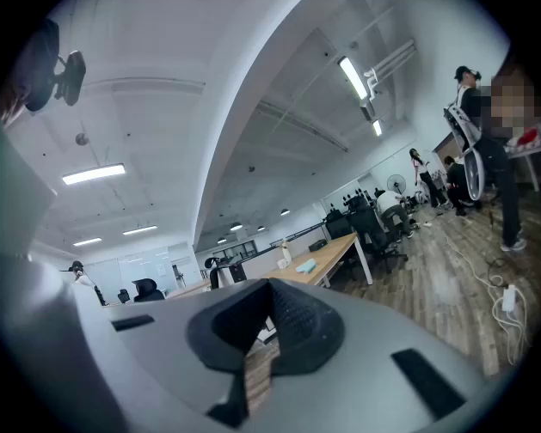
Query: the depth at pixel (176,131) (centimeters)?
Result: Approximately 195.0 centimeters.
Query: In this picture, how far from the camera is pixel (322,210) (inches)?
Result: Approximately 221.8 inches.
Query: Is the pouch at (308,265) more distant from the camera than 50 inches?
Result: No.
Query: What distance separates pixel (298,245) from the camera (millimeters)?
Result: Approximately 1951 millimeters.
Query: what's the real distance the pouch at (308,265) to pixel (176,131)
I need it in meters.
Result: Approximately 3.153 meters.
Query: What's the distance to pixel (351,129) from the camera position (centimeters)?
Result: Approximately 358.4 centimeters.
